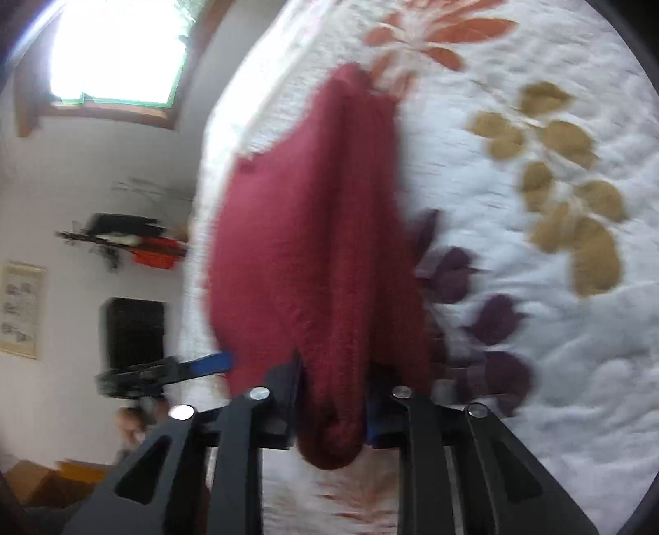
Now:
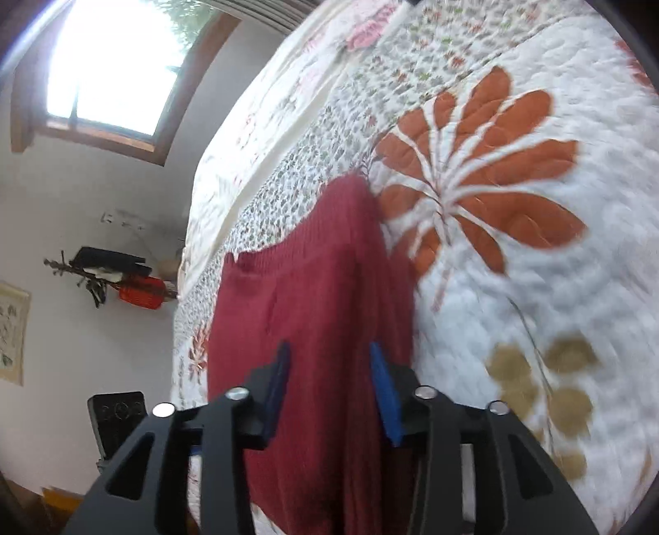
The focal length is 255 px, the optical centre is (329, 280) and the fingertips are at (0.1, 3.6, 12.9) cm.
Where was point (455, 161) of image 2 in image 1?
[423, 20]
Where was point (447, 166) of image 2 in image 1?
[418, 28]
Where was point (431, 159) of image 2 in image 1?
[407, 29]
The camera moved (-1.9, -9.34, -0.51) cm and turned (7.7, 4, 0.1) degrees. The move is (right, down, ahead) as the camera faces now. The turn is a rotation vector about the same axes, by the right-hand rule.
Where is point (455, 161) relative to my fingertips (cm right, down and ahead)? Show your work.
Match in image 1: (423, 20)
Lens distortion: too large to triangulate
Depth by eye ~ 13.0 cm
Right of the camera ~ 7.7 cm
Down from the camera ~ -7.3 cm
Offset = (right, down, depth) - fingertips = (7.7, -7.3, 13.0) - (0.1, 3.6, 12.9) = (7.6, -10.9, 0.1) cm
Is that point where the fingertips would close? no
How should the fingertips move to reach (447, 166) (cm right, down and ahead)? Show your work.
Match in image 1: (418, 28)
Lens distortion: too large to triangulate
Depth by eye ~ 13.5 cm
Right of the camera ~ 7.3 cm
Down from the camera ~ -7.1 cm
Offset = (right, down, depth) - fingertips = (7.3, -7.1, 13.5) - (0.1, 3.6, 12.9) = (7.2, -10.7, 0.6) cm
Is that point where the fingertips would close? no
